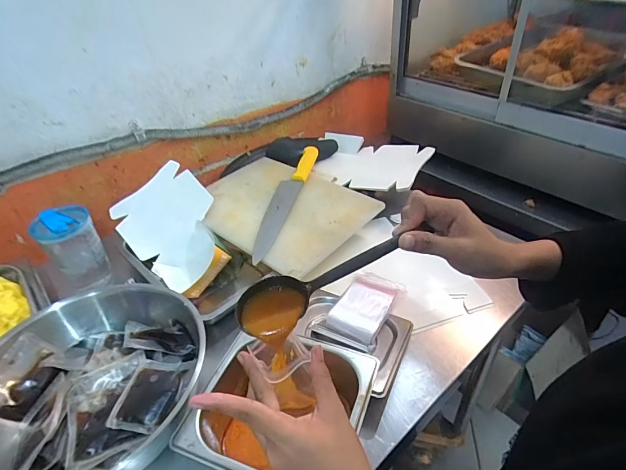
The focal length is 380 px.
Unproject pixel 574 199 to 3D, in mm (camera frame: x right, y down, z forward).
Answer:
(517, -71, 722)

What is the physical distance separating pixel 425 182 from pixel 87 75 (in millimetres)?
725

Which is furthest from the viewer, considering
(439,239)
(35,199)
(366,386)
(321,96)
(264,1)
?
(321,96)

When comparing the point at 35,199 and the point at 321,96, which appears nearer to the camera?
the point at 35,199

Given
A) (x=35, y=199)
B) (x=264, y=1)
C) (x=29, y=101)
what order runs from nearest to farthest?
(x=29, y=101), (x=35, y=199), (x=264, y=1)

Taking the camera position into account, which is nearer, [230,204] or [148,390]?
[148,390]

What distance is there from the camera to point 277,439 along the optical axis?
0.856 feet

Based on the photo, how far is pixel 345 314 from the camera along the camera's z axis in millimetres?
556

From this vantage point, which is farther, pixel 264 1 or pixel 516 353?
pixel 516 353

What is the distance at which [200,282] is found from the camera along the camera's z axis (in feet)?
2.07

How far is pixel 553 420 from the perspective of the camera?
289 mm

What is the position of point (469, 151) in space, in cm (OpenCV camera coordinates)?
(35.9, -19.1, 84.7)

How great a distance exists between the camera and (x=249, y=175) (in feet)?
2.73

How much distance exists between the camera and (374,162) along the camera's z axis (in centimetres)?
86.6

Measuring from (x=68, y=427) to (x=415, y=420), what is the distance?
400 millimetres

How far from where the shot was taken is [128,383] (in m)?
0.46

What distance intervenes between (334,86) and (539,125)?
531 mm

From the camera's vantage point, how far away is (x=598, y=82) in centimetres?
70.9

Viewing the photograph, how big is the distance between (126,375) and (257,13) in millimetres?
759

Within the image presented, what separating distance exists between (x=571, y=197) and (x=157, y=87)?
862 millimetres

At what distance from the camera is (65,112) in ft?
2.32

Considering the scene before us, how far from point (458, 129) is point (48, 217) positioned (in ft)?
2.70

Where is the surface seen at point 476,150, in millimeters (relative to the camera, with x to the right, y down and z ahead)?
(370, -191, 836)
